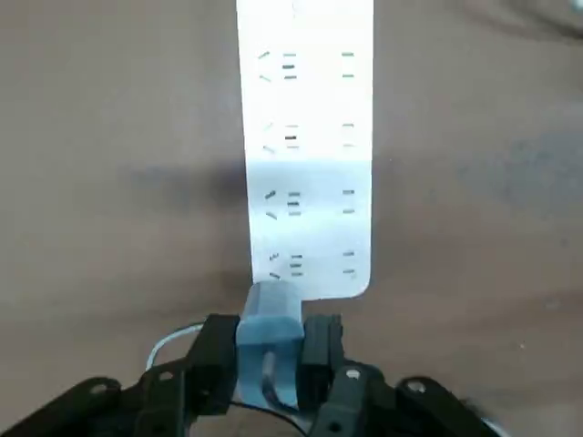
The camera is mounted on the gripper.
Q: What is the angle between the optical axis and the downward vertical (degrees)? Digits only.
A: 13
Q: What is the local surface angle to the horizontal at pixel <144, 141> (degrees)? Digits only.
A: 0
